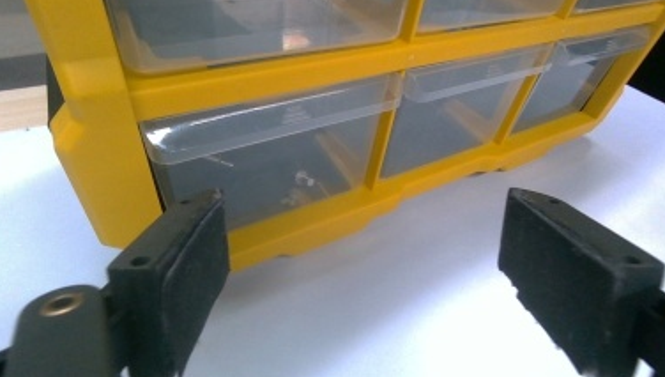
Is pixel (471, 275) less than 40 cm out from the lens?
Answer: Yes
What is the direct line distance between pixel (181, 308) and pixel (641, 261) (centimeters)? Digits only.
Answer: 8.3
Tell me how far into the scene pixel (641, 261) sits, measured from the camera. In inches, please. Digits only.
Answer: 2.6
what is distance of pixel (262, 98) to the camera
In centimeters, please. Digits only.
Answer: 15.0
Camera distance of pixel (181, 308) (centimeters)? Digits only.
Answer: 7.2
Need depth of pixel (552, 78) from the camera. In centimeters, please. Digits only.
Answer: 27.4
